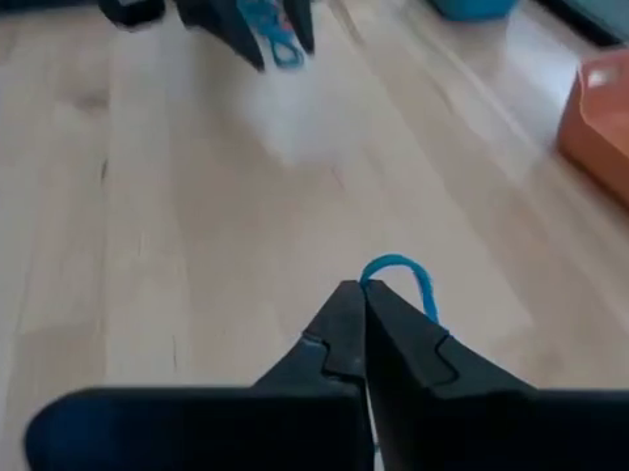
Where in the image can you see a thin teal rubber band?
(399, 276)

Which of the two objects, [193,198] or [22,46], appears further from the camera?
[22,46]

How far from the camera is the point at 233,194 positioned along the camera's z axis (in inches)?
12.31

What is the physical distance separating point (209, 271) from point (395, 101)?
23.1 cm

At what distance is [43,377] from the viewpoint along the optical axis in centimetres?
22.6

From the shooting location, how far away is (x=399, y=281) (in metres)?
0.265

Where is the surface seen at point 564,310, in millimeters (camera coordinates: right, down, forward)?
(149, 45, 253)

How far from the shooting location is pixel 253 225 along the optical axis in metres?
0.294

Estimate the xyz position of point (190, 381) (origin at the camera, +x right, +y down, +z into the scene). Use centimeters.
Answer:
(-6.5, 7.7, 22.6)

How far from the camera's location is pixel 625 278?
267 millimetres

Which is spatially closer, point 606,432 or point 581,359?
point 606,432

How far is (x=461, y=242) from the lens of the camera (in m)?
0.286

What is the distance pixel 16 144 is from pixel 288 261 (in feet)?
0.809

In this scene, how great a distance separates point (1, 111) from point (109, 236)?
0.612 feet

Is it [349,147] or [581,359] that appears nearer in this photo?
[581,359]

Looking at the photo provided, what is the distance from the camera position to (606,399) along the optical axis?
0.116 ft

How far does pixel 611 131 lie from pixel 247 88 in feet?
1.020

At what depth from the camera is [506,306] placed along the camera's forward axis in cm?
25.5
